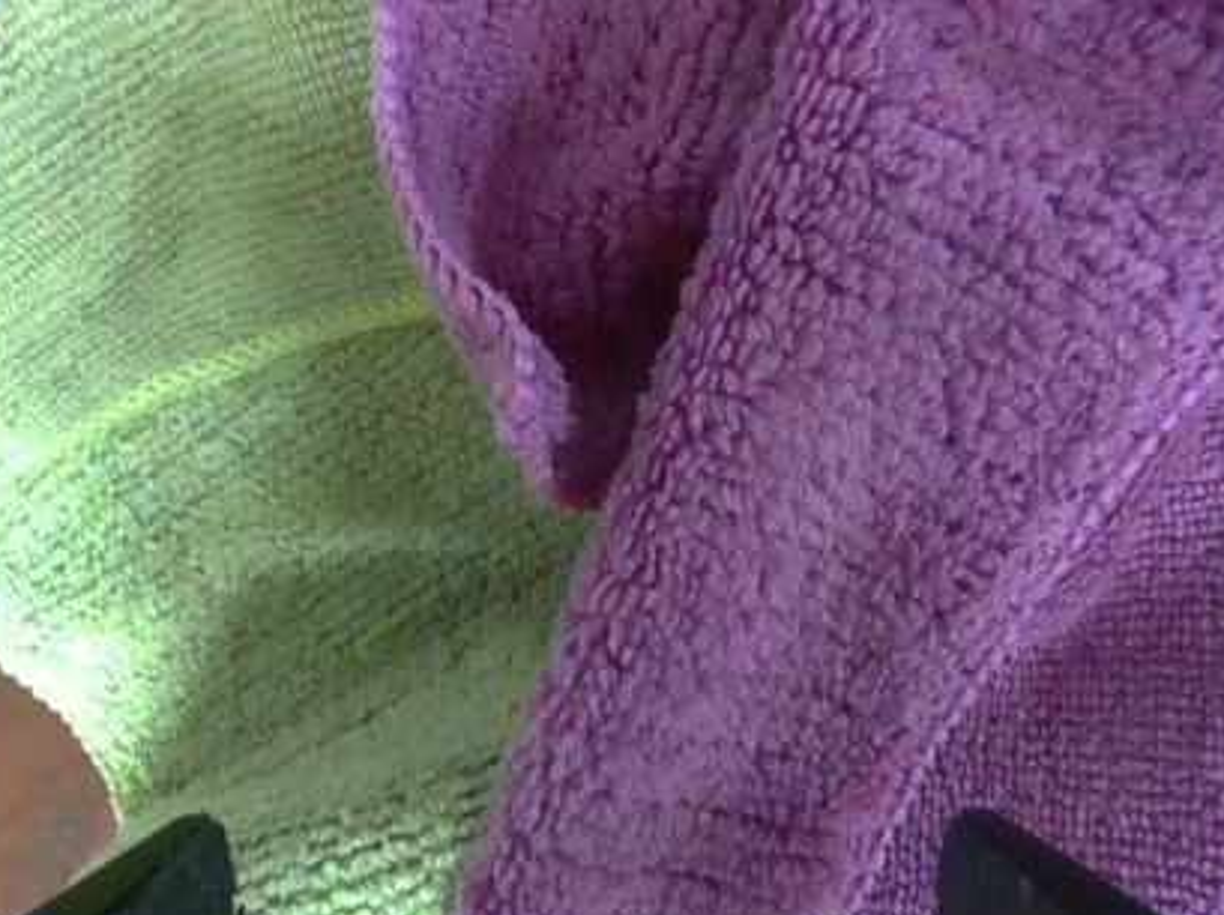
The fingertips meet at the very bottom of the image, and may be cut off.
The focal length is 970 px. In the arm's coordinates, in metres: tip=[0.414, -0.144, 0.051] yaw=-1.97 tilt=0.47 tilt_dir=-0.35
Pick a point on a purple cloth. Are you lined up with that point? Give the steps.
Purple cloth: at (998, 303)
Going straight down, the gripper lands at: (574, 869)
Error right in the picture ≈ 0.039 m
Error up in the picture ≈ 0.055 m
Picture right, in the arm's axes = (cos(yaw), sin(yaw)) = (cos(-1.97), sin(-1.97)) = (-0.389, -0.921)
Picture up, in the arm's axes = (-sin(yaw), cos(yaw)) = (0.921, -0.389)
Move = error right * picture right + error up * picture up = 0.039 * (-0.389, -0.921) + 0.055 * (0.921, -0.389) = (0.035, -0.057) m
New position = tip + move = (0.414, -0.144) + (0.035, -0.057) = (0.449, -0.201) m
Length of the move = sqrt(0.035^2 + (-0.057)^2) = 0.067 m
Lined up (within 0.02 m)? 0.067 >= 0.02, so no
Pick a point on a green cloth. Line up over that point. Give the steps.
Green cloth: at (55, 354)
Going straight down, the gripper lands at: (574, 869)
Error right in the picture ≈ -0.066 m
Error up in the picture ≈ 0.058 m
Picture right, in the arm's axes = (cos(yaw), sin(yaw)) = (cos(-1.97), sin(-1.97)) = (-0.389, -0.921)
Picture up, in the arm's axes = (-sin(yaw), cos(yaw)) = (0.921, -0.389)
Move = error right * picture right + error up * picture up = -0.066 * (-0.389, -0.921) + 0.058 * (0.921, -0.389) = (0.079, 0.038) m
New position = tip + move = (0.414, -0.144) + (0.079, 0.038) = (0.493, -0.106) m
Length of the move = sqrt(0.079^2 + 0.038^2) = 0.088 m
Lined up to begin with (within 0.02 m)? 0.088 >= 0.02, so no
